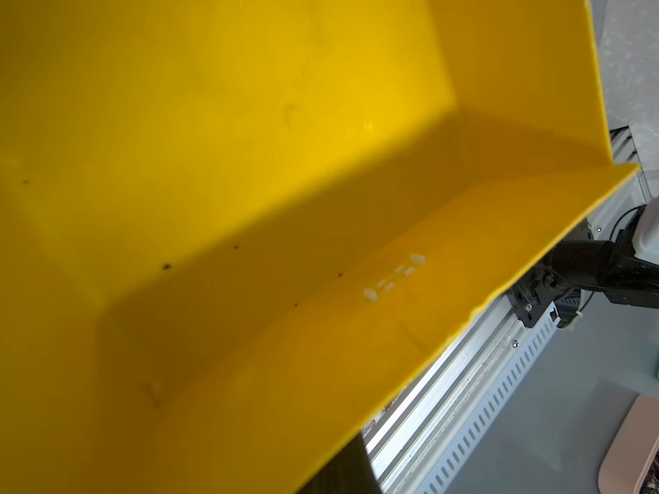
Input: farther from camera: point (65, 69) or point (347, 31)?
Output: Probably point (347, 31).
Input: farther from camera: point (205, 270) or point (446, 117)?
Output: Probably point (446, 117).
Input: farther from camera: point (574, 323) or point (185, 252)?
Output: Probably point (574, 323).
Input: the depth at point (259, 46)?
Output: Looks like 10.5cm.
